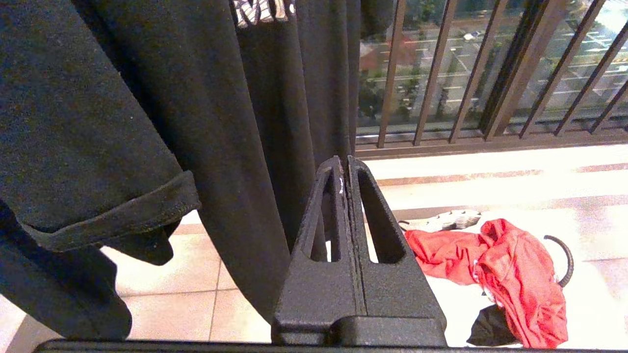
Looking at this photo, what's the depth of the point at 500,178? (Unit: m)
1.165 m
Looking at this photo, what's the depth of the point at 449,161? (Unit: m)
1.141 m
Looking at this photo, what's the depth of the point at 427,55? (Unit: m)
0.935 m
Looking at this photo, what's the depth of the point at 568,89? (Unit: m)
1.034 m
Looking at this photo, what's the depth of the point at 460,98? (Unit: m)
1.066 m
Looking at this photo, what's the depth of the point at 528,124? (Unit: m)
1.092 m
